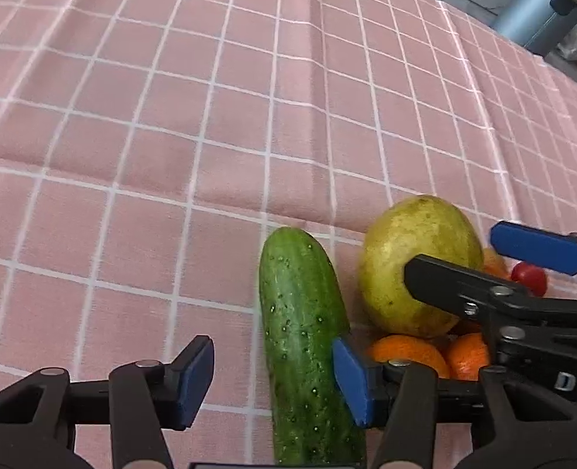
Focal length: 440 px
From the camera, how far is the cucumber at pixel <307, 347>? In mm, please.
That's 170mm.

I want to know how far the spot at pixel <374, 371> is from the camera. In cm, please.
That's 10.5cm.

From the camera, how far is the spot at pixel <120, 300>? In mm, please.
Roughly 184mm.

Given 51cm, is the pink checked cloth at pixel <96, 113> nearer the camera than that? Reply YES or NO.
YES

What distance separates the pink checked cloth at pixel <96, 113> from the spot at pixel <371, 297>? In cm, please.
~17.6cm

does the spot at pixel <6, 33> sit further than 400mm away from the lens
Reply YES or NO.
NO

